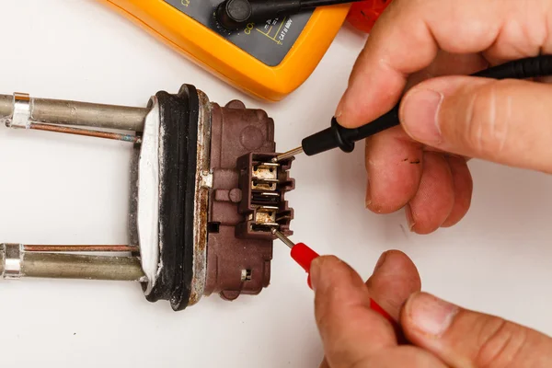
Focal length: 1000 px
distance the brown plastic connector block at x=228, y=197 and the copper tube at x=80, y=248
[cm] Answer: 4.9 cm
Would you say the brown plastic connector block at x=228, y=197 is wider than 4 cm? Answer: No
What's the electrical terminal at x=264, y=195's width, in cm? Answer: 1.6 cm
